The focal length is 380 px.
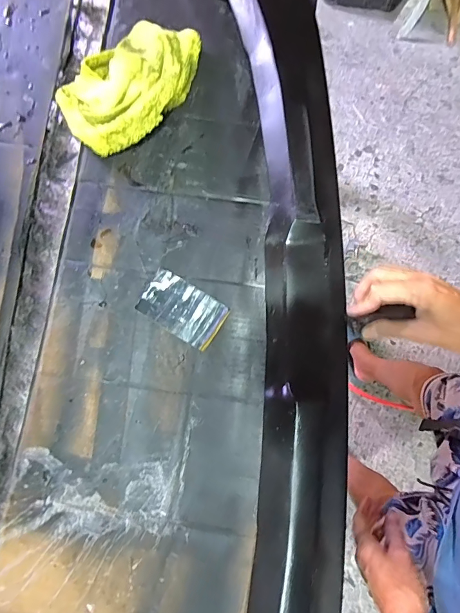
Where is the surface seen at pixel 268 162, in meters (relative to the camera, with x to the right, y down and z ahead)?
(0.054, -0.200, 0.531)

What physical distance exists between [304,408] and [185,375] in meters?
0.16

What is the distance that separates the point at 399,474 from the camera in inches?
47.67

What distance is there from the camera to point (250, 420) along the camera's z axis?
502 mm

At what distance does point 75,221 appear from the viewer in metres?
0.55

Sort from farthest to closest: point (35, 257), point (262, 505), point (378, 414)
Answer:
point (378, 414), point (35, 257), point (262, 505)

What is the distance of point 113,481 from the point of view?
1.593ft

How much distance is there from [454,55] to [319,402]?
1837mm

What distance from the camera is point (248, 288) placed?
53.2 cm

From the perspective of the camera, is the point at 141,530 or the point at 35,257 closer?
the point at 141,530

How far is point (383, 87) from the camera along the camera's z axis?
1.54 meters

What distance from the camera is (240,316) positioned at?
0.53m

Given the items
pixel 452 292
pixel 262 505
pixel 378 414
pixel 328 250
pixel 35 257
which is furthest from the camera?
pixel 378 414

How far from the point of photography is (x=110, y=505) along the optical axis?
48.3cm

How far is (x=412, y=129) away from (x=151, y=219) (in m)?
1.40

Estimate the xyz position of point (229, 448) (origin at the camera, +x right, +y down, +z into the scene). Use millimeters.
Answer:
(0, 184, 495)

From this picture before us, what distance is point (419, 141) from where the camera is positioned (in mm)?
1500

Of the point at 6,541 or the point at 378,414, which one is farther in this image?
the point at 378,414

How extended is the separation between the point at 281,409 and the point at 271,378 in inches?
1.56

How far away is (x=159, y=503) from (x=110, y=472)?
73 mm

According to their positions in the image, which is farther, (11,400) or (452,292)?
(11,400)

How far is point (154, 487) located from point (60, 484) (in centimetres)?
12.1

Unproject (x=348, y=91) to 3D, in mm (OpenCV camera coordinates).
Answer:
(474, -864, 1534)
